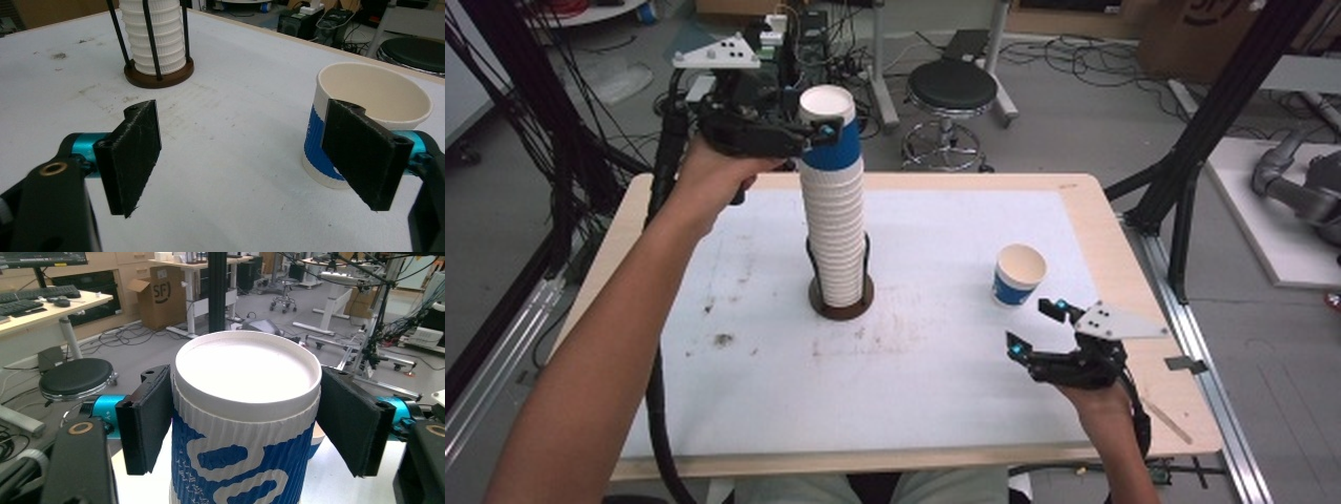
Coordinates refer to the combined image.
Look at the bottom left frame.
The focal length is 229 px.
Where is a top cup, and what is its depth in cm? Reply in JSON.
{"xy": [247, 425], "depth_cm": 6.6}
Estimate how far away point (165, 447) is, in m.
0.492
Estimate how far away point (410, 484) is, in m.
0.063
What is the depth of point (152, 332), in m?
2.538
